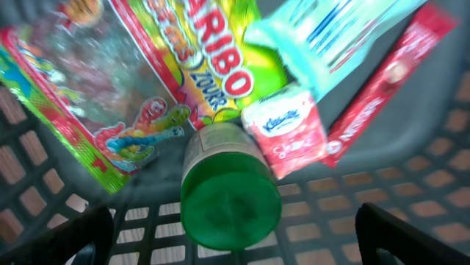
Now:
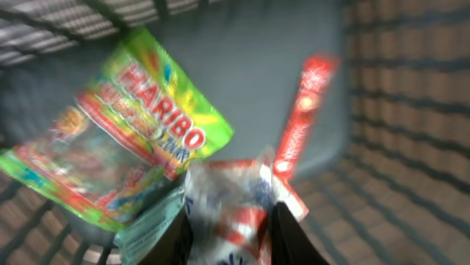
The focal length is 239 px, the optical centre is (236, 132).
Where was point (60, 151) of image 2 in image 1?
[61, 46]
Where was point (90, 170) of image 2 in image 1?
[96, 86]
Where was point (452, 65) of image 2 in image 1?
out of view
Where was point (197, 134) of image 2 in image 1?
[243, 78]
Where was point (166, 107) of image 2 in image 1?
[215, 25]
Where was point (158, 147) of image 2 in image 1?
[191, 80]
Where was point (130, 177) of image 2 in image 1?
[146, 111]
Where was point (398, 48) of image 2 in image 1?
out of view
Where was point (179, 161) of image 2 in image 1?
[211, 108]
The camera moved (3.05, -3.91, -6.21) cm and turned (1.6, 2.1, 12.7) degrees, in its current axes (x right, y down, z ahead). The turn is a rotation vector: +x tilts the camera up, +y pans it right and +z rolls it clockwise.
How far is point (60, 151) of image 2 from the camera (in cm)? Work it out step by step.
Same point in image 1: (61, 46)
Lens distortion: small
With the camera's turn undone = (61, 46) rotated by (-1.6, -2.1, -12.7) degrees = (34, 93)
Parallax in y = 93 - 151 = -58 px
Pixels from centre = 93 - 132 = -39 px
Depth = (focal length · move down - pixels from centre · move ahead) / parallax = (239 · (-3.91) - (-39) · (-6.21)) / (-58) = (-934.49 - 242.19) / (-58) = -1176.68 / (-58) = 20.3 cm
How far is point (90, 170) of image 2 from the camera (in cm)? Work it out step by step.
Same point in image 1: (96, 86)
Lens distortion: small
With the camera's turn undone = (96, 86) rotated by (-1.6, -2.1, -12.7) degrees = (78, 125)
Parallax in y = 125 - 170 = -45 px
Pixels from centre = 125 - 132 = -7 px
Depth = (focal length · move down - pixels from centre · move ahead) / parallax = (239 · (-3.91) - (-7) · (-6.21)) / (-45) = (-934.49 - 43.47) / (-45) = -977.96 / (-45) = 21.7 cm
